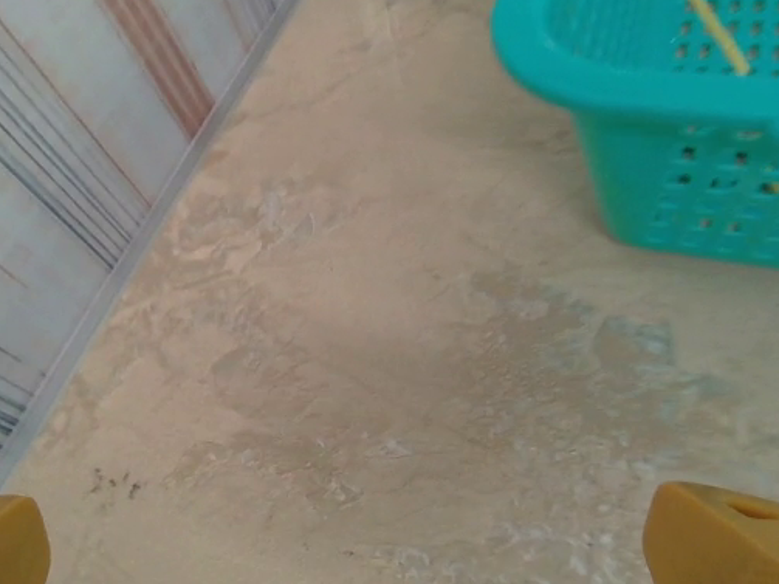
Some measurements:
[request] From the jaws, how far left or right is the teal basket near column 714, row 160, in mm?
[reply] 97 right
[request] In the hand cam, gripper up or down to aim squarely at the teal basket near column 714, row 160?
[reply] up
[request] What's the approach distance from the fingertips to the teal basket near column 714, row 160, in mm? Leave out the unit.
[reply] 86
